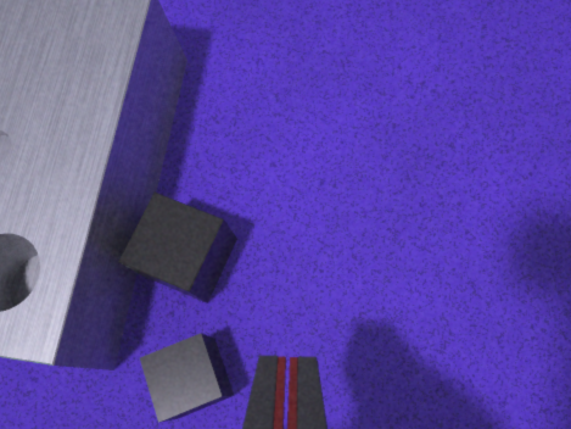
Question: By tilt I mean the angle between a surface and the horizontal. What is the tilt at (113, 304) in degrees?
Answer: Around 90°

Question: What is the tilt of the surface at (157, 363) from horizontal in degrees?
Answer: Around 0°

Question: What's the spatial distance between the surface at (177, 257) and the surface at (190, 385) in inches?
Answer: Around 2 inches

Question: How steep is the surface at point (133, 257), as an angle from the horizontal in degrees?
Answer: Around 0°

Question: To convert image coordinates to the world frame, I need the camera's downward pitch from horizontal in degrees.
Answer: Around 72°

